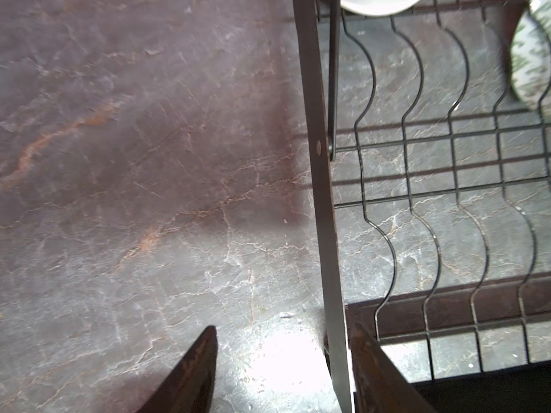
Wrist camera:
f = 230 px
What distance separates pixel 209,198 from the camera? 18.8 centimetres.
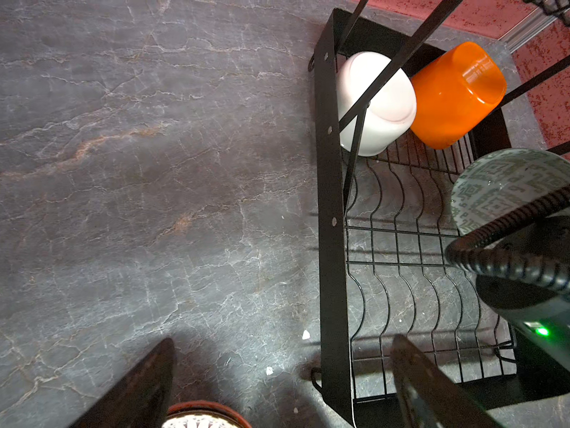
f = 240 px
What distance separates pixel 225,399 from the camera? 22.0 centimetres.
